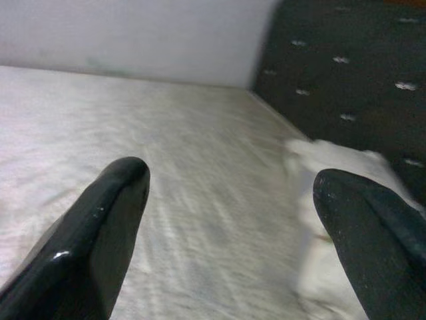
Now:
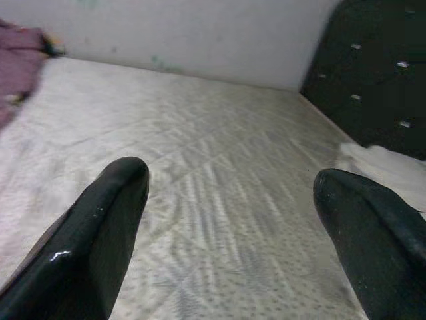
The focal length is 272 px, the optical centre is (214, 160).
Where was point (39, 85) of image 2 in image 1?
out of view
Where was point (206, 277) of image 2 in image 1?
[151, 305]
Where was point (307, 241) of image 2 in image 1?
[258, 247]
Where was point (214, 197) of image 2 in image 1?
[159, 212]
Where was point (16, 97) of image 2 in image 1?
out of view
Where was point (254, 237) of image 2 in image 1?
[203, 250]
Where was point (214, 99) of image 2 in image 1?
[160, 102]
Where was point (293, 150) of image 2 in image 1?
[242, 150]
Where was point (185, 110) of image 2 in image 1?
[127, 117]
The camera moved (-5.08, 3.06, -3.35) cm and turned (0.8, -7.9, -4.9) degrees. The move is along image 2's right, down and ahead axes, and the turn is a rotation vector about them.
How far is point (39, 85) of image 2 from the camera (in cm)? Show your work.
In image 1: out of view, so can't triangulate
Estimated depth ≈ 95.3 cm
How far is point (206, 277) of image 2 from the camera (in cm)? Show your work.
In image 1: (151, 305)
Lens distortion: small
With the camera's turn undone = (151, 305) rotated by (-0.8, 7.9, 4.9) degrees = (177, 302)
Disparity in x = 177 - 206 = -29 px
Pixels from centre = 177 - 214 = -37 px
Depth = (focal length · move right - pixels from centre · move ahead) / disparity = (272 · (-5.08) - (-37) · (-3.35)) / (-29) = (-1381.76 - 123.95) / (-29) = -1505.71 / (-29) = 51.9 cm
